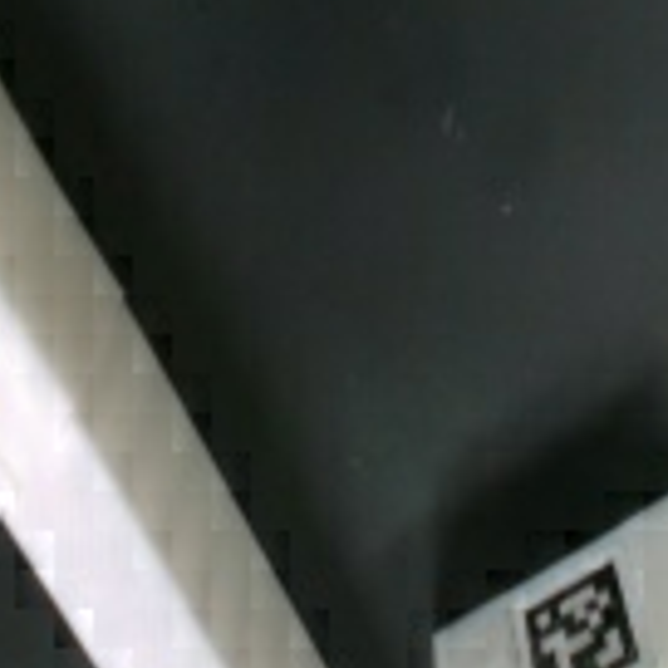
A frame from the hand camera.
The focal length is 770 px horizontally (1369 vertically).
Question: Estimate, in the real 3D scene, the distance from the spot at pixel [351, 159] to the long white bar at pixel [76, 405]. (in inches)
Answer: 2.3 in

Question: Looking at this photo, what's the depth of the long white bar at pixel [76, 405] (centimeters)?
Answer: 14.2 cm

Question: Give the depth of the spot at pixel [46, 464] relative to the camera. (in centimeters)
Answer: 14.3 cm

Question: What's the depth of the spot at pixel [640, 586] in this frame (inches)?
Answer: 6.3 in

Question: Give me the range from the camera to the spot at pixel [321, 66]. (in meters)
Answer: 0.150 m

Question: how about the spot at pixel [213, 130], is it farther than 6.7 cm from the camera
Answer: Yes

